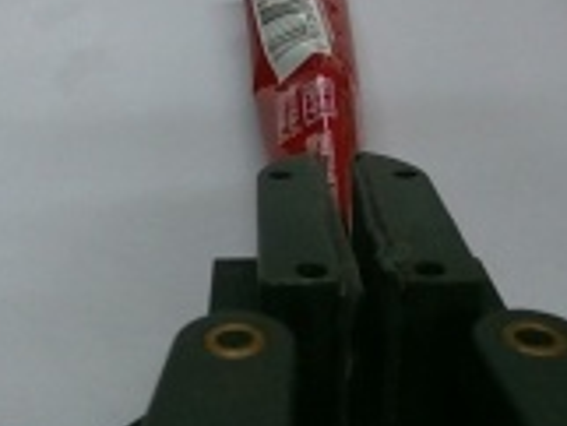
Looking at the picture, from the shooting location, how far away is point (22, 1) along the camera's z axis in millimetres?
165

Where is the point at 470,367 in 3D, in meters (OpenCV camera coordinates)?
(0.018, 0.015, 0.074)

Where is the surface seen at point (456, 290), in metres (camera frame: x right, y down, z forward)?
(0.017, 0.008, 0.077)

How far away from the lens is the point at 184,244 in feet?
0.437

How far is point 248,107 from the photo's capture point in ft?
0.492

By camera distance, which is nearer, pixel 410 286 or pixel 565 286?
pixel 410 286

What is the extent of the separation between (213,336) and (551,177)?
93mm

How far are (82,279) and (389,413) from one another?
0.066m

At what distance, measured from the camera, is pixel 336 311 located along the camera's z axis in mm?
76

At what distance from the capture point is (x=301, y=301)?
7.6 cm

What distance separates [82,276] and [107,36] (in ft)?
0.187

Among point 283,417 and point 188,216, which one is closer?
point 283,417

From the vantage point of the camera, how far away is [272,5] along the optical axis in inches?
5.69

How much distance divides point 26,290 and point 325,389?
0.224ft

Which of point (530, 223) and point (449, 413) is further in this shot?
point (530, 223)

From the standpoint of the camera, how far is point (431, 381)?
0.079 m

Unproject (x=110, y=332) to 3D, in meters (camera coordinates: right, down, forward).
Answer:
(-0.028, 0.019, 0.124)

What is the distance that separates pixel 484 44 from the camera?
16.2 cm

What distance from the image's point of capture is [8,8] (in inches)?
6.46

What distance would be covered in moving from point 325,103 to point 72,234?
5.0 cm

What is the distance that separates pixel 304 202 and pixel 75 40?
0.090m
